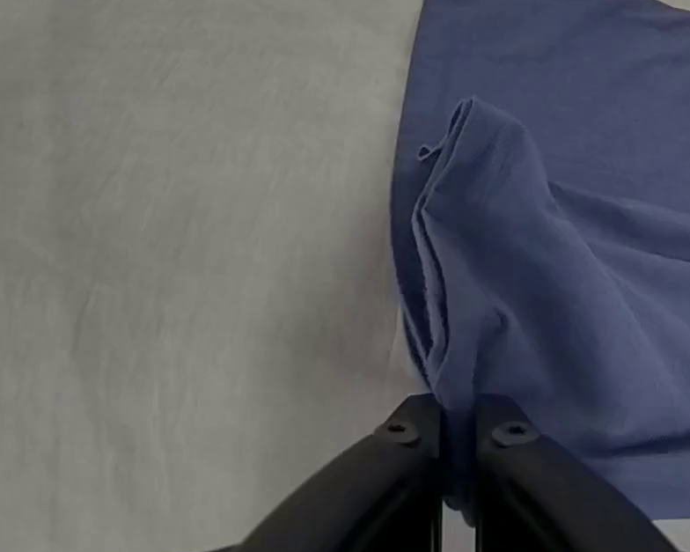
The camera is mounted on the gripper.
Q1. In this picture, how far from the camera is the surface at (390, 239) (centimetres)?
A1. 20.2

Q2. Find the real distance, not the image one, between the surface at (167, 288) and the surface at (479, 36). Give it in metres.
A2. 0.205

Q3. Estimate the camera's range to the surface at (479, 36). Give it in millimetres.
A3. 246

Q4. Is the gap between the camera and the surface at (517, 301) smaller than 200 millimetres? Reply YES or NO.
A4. YES

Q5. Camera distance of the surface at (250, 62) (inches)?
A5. 9.7

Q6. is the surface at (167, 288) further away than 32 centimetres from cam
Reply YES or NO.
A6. NO

